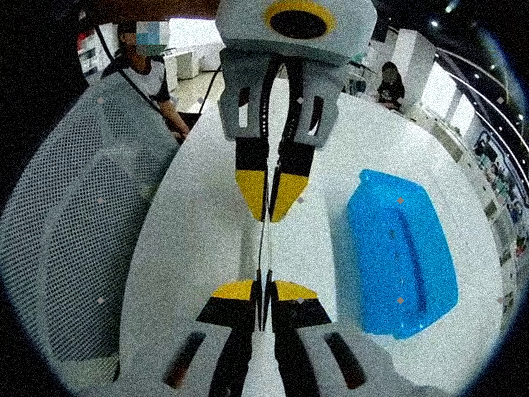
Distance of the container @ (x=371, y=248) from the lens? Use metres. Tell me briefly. Close to 0.140 m.
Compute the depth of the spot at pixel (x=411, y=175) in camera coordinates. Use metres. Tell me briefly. Its depth is about 0.279 m.
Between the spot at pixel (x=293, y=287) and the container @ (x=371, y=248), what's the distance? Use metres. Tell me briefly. About 0.094 m.
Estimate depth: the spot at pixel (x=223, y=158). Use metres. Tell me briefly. Roughly 0.228 m from the viewpoint.
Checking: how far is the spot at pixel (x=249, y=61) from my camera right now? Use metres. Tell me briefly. I'd estimate 0.083 m.
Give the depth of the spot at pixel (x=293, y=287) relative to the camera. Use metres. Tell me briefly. I'd say 0.096 m.
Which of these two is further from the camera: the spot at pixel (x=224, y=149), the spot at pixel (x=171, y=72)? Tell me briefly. The spot at pixel (x=171, y=72).
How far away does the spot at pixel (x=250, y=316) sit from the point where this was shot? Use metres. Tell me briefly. Around 0.068 m.
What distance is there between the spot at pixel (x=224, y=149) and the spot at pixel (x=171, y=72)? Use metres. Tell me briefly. Around 3.458 m.
